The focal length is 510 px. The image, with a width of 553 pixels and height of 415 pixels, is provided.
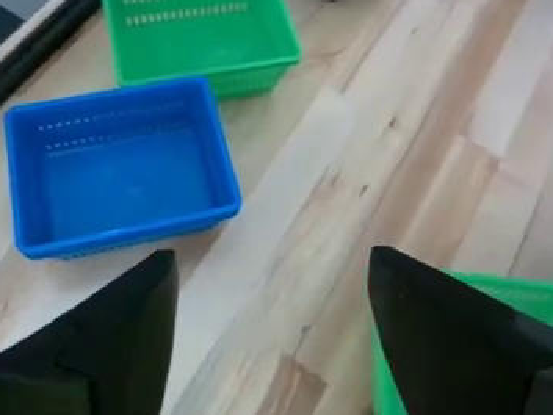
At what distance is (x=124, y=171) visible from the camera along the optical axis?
16.23 inches

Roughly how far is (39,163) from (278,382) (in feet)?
0.83

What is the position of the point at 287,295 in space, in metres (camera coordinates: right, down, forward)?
(0.007, 0.070, 0.415)

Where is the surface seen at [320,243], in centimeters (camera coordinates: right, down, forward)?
(3.5, 3.0, 43.7)

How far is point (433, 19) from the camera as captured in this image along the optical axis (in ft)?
1.81

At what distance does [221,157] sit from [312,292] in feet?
0.44

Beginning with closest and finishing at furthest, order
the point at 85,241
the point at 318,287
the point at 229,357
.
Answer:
1. the point at 85,241
2. the point at 229,357
3. the point at 318,287

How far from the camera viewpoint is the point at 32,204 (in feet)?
1.15

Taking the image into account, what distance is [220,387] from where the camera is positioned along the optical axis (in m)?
0.38

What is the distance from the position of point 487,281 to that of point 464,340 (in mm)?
364

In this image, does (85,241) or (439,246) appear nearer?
(85,241)

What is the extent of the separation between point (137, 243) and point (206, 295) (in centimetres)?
6.8

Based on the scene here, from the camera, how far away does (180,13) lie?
0.47 metres

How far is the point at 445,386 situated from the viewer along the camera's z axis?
7.9cm

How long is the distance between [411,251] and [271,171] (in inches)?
5.41

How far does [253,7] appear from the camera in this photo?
1.593ft

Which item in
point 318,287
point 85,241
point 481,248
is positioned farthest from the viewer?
point 481,248

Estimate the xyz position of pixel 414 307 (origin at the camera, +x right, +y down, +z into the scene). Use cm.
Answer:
(2.2, 1.6, 8.7)

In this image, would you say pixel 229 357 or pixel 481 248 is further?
pixel 481 248

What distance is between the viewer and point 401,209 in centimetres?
46.2

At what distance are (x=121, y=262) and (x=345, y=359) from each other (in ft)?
0.63

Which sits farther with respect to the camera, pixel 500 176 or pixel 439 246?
pixel 500 176

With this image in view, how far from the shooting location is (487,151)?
501mm
